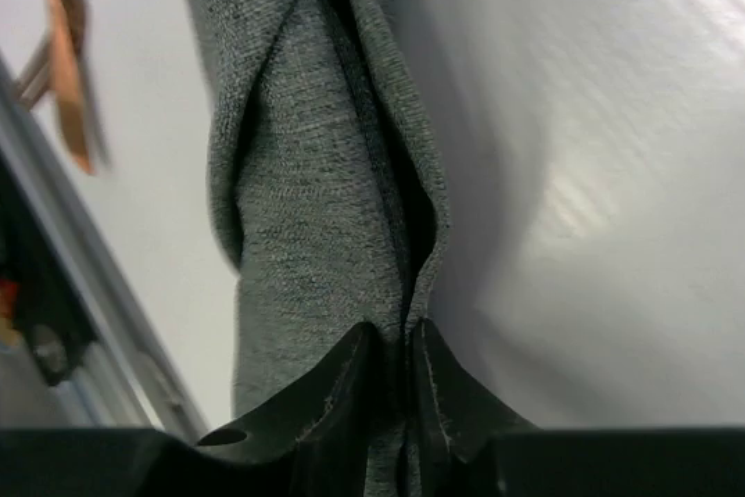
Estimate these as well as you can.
- Which is in closer range of the fingertips, the napkin at x=301, y=174 or the copper utensils at x=65, y=34?
- The napkin
